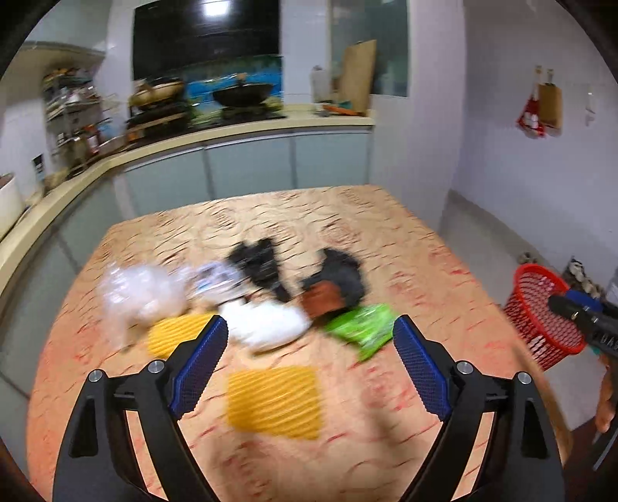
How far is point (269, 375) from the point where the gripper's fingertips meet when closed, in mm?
80

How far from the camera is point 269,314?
207 millimetres

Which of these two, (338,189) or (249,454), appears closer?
(249,454)

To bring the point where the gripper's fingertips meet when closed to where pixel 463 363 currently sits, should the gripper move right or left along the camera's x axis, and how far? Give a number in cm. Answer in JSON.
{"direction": "right", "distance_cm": 5.7}

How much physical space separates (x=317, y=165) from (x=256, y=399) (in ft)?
3.271

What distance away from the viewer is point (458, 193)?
2018mm

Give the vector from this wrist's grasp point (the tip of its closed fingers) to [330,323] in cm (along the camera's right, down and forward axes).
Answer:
(2.1, 2.8, 9.0)

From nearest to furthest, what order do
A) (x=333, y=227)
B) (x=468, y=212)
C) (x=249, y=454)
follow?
(x=249, y=454) < (x=333, y=227) < (x=468, y=212)

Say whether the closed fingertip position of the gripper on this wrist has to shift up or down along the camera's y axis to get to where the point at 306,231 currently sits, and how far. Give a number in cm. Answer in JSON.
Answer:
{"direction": "up", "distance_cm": 7.4}

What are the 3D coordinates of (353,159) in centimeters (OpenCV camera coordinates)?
(21.2, -45.7, 104.3)

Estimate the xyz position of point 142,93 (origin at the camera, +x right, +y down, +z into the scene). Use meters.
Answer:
(-0.727, -0.714, 0.661)

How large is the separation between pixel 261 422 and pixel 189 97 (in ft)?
4.987

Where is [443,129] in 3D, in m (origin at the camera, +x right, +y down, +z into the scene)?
(0.559, -0.530, 0.772)

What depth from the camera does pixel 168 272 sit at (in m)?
0.228

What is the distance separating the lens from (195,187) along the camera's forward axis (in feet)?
2.873

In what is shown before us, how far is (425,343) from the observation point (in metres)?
0.084

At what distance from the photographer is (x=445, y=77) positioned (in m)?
0.623

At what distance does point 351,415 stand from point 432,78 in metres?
1.024

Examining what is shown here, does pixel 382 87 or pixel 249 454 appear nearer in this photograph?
pixel 249 454

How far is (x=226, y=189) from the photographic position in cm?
93.2

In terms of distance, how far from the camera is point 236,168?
0.894m

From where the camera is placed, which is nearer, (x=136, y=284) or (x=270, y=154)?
(x=136, y=284)

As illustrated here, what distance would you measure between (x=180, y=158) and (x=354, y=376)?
3.100ft

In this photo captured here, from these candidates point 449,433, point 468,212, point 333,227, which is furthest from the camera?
point 468,212

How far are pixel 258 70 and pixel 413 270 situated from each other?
1425mm

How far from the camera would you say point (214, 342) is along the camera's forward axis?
93mm

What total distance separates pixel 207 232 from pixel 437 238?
0.384 metres
